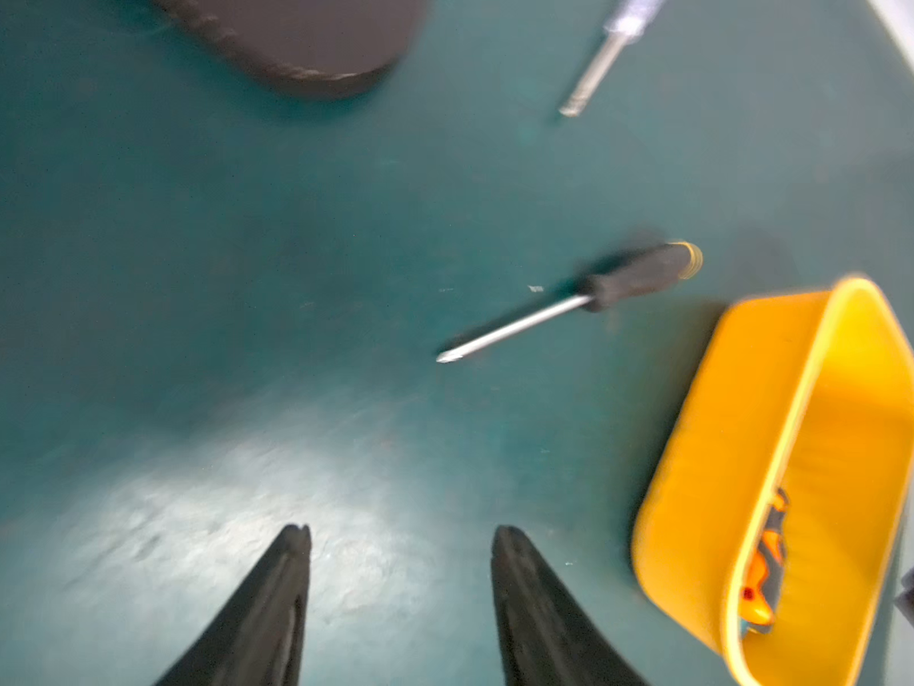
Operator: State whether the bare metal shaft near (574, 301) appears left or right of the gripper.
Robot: right
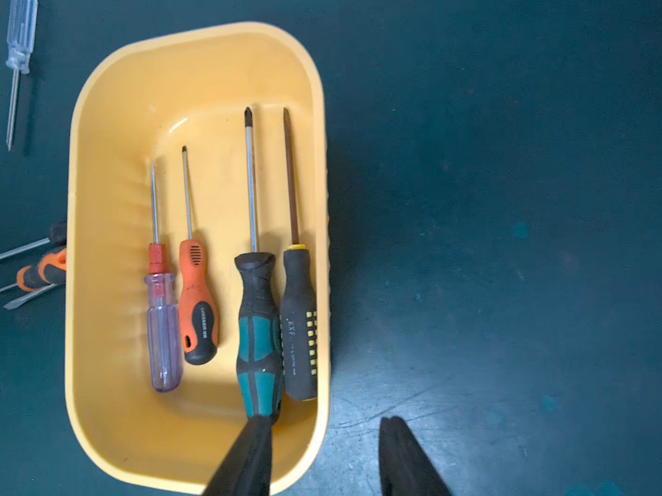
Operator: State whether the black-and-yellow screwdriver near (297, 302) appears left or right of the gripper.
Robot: left
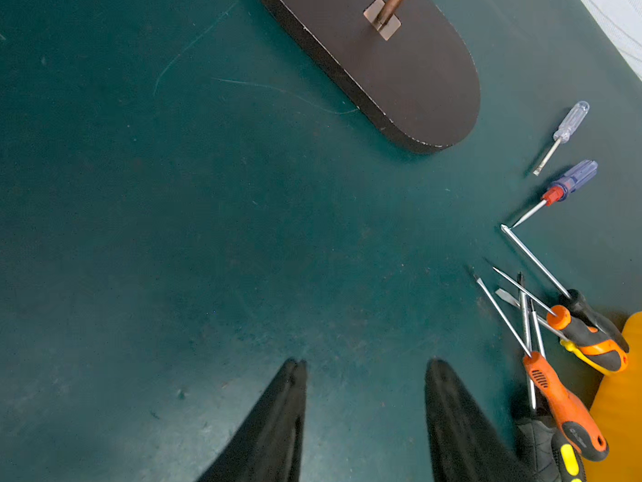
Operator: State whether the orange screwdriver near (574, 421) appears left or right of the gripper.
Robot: right
